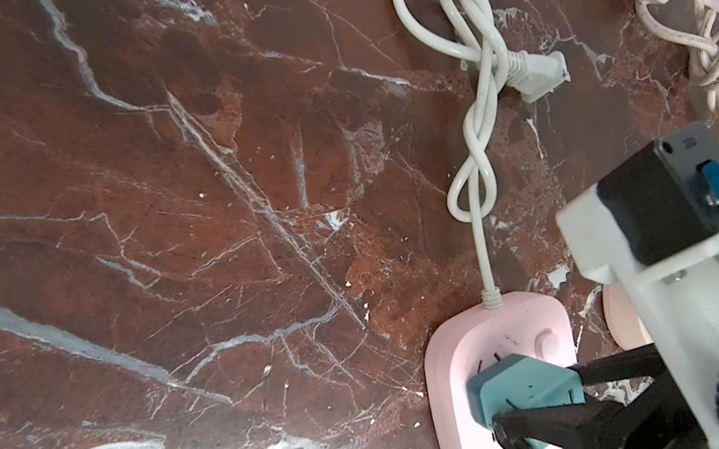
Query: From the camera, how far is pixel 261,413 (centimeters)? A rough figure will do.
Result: about 23 cm
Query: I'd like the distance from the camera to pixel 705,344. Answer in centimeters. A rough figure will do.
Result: about 13 cm
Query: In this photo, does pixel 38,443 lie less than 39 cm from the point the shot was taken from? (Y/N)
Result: Y
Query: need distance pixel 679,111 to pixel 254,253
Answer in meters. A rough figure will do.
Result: about 0.37 m
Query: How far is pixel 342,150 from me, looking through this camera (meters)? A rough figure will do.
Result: about 0.25 m
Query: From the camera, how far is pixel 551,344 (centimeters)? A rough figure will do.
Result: about 27 cm
